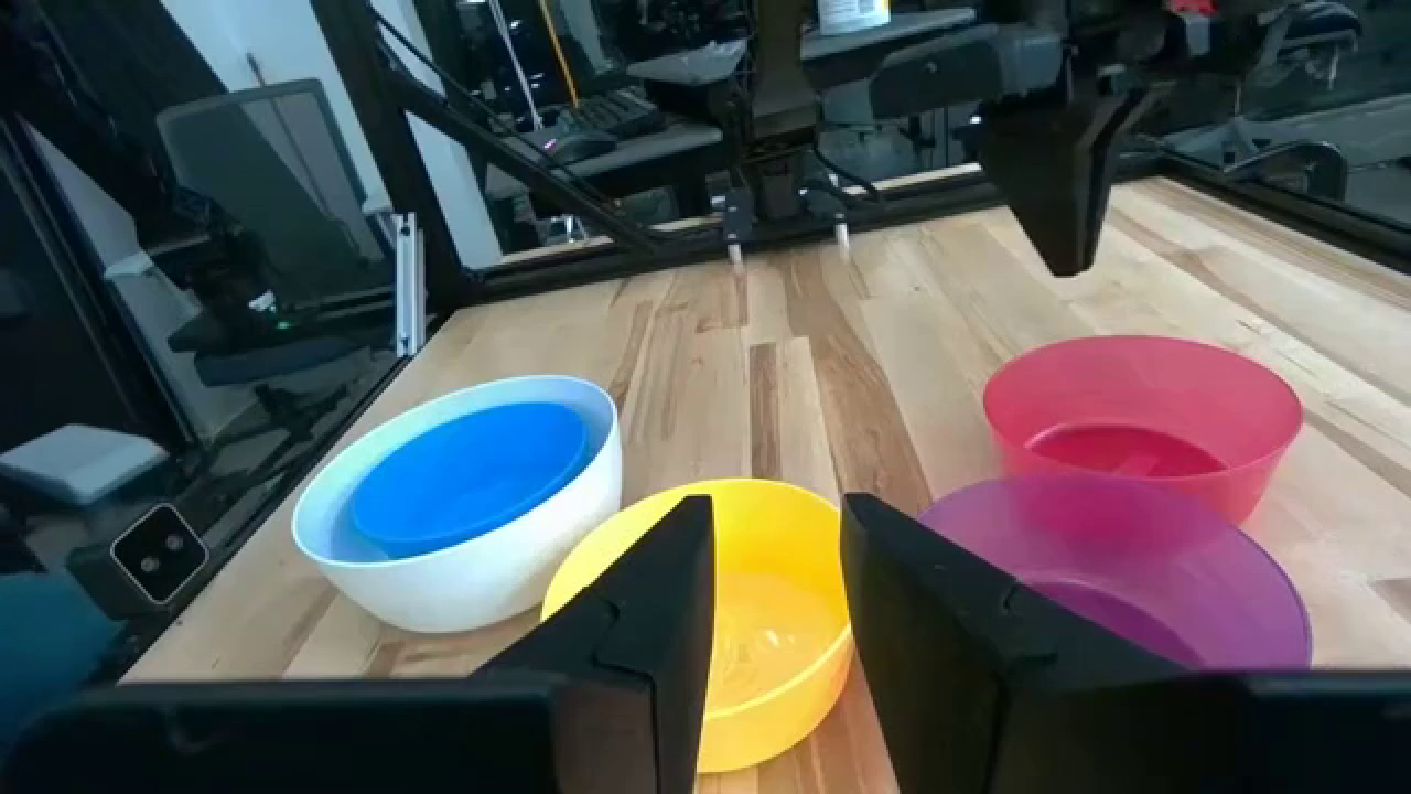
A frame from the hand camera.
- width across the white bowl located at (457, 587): 0.134 m
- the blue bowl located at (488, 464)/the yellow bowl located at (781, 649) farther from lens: the blue bowl
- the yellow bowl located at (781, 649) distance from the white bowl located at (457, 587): 0.136 m
